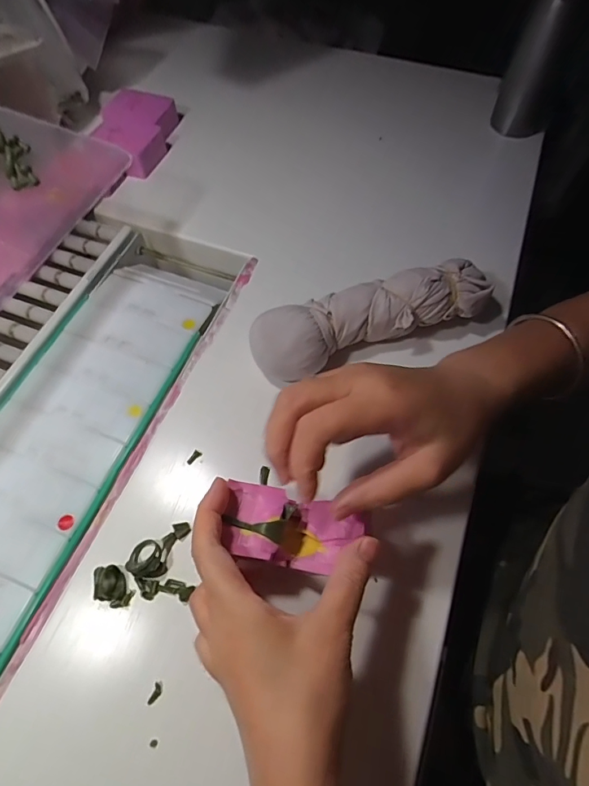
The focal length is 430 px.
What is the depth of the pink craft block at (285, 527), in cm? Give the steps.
Edge pixels: (228, 503), (364, 535)
Physical span ≈ 9.1 cm
Span in the image = √((364 − 228)² + (535 − 503)²) = 140 px
Depth = focal length × physical span ÷ span in the image = 430 × 9.1 ÷ 140 = 27.9 cm
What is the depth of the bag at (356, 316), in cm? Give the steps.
Edge pixels: (253, 357), (483, 273)
Physical span ≈ 21.3 cm
Span in the image = √((483 − 253)² + (357 − 273)²) = 245 px
Depth = focal length × physical span ÷ span in the image = 430 × 21.3 ÷ 245 = 37.4 cm
